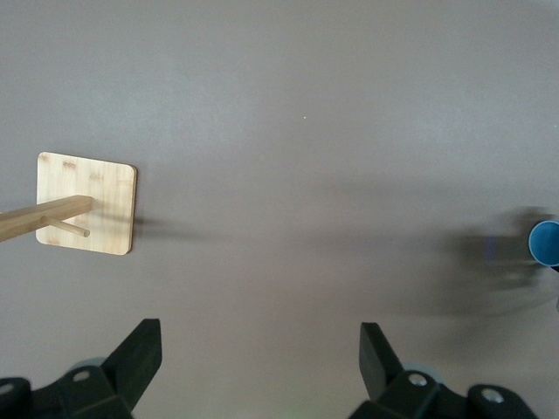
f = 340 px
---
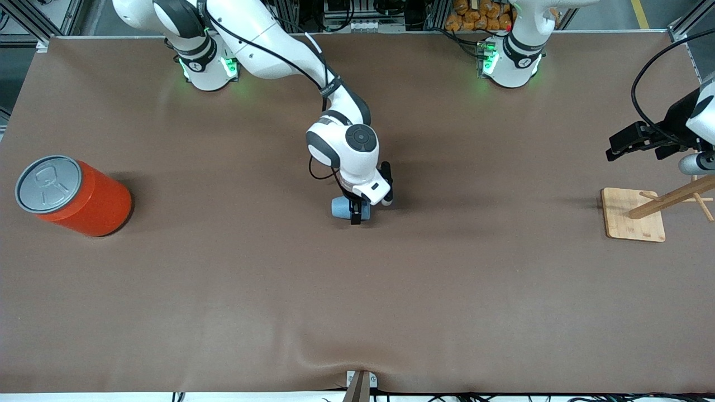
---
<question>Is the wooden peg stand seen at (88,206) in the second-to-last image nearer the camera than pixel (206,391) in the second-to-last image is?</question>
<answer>Yes</answer>
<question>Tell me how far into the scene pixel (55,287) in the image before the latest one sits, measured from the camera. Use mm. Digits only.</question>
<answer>617</answer>
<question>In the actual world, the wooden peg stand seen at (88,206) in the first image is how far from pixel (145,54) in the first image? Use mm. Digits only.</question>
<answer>270</answer>
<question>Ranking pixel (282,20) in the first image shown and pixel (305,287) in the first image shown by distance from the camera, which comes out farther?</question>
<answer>pixel (305,287) in the first image shown</answer>
